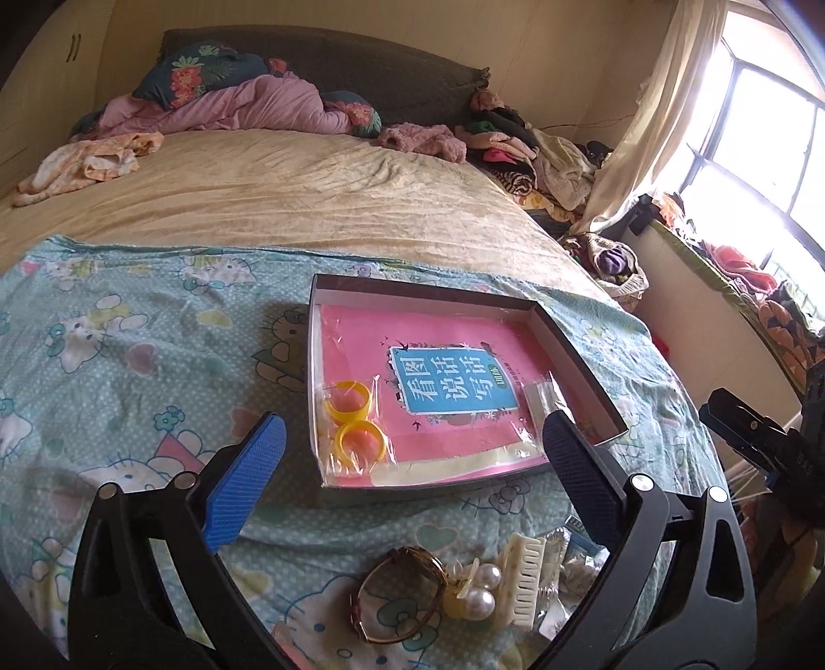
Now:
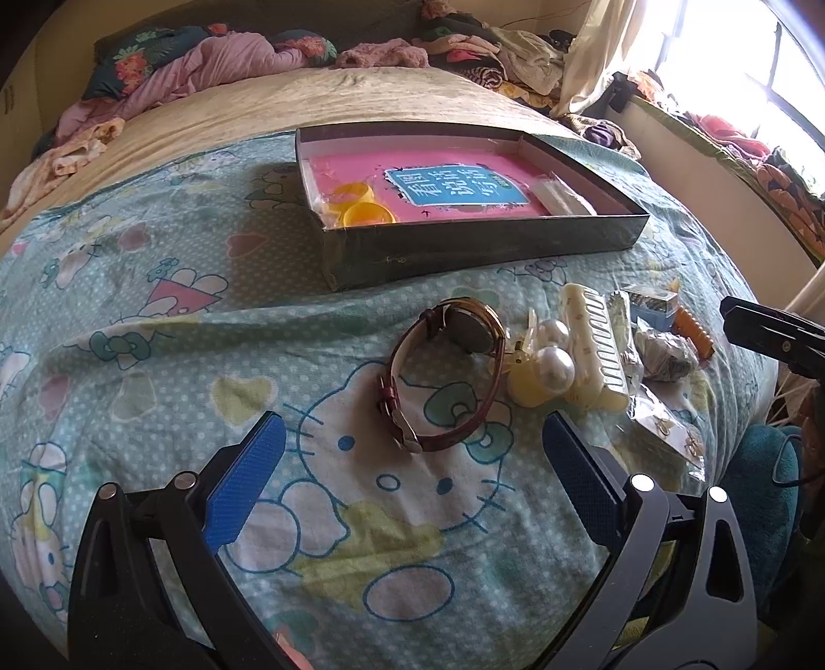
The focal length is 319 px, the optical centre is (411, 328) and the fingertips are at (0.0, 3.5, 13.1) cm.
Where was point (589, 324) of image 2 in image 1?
[520, 573]
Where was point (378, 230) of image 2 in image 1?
[365, 490]
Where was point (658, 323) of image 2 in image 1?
[593, 549]
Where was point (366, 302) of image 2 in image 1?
[347, 538]
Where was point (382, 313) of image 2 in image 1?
[359, 545]
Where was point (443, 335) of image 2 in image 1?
[403, 561]
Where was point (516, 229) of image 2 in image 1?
[489, 479]
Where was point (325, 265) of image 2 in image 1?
[318, 493]
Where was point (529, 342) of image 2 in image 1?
[467, 581]
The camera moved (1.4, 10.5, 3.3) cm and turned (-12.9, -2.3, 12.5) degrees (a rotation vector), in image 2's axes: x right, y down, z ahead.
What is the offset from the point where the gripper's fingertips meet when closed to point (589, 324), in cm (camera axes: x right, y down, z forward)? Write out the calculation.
Match in image 1: (520, 573)
Lens distortion: too large to triangulate
Depth by eye ≈ 14.7 cm
Right of the camera ≈ 9.2 cm
Down from the camera ≈ -0.2 cm
Offset = (right, down, depth) - fingertips = (9.2, -0.2, 14.7) - (0.0, 3.5, 13.1) = (9.2, -3.7, 1.6) cm
If I closed now, would that point be between the fingertips? no
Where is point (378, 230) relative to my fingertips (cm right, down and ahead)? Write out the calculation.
Match in image 1: (365, 490)
Lens distortion: too large to triangulate
Depth by eye ≈ 15.0 cm
Right of the camera ≈ -1.6 cm
Down from the camera ≈ -4.8 cm
Offset = (right, down, depth) - fingertips = (-1.6, -4.8, 15.0) - (0.0, 3.5, 13.1) = (-1.6, -8.3, 1.9) cm
If I closed now, would that point be between the fingertips? no
